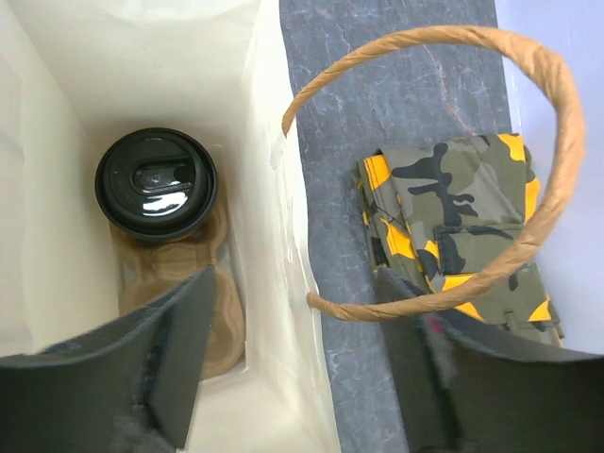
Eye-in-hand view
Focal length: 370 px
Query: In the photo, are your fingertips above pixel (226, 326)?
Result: Yes.
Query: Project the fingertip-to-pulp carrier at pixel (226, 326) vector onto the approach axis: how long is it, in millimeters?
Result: 77 millimetres from the fingertips.
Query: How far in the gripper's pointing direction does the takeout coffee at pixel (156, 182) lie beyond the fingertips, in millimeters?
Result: Something like 115 millimetres.
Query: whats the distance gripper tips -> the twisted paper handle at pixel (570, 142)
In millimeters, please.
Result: Close to 102 millimetres.
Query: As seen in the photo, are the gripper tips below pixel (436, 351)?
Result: No.
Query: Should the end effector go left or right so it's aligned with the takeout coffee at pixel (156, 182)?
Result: That's left.
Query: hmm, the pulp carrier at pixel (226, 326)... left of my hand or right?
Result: Left, judging by the image.
